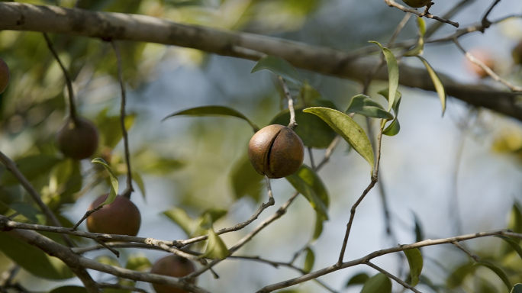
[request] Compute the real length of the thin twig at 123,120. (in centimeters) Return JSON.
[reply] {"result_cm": 9.3}
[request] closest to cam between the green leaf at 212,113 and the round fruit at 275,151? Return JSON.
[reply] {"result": "round fruit"}
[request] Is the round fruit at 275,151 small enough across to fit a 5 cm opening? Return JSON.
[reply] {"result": true}
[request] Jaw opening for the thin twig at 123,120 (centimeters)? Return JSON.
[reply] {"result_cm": 0.3}
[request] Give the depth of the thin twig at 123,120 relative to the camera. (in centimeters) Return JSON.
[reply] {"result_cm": 48.8}
